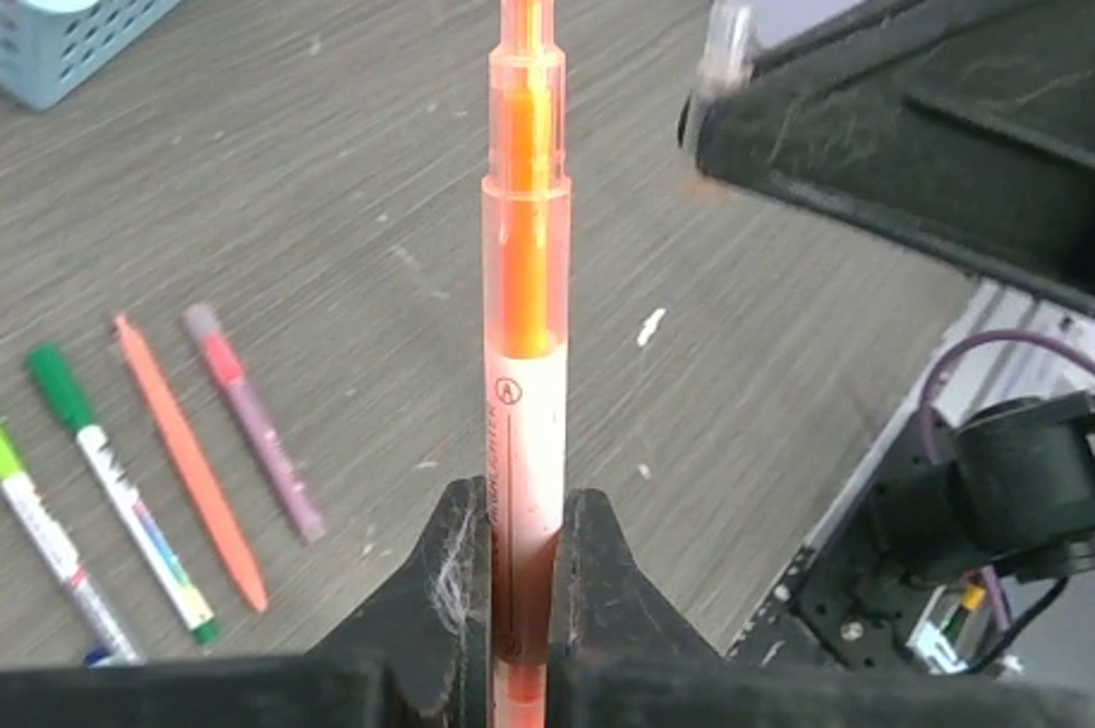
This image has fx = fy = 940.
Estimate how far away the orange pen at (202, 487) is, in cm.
40.8
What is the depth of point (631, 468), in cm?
50.5
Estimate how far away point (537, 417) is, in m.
0.112
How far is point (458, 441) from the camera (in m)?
0.465
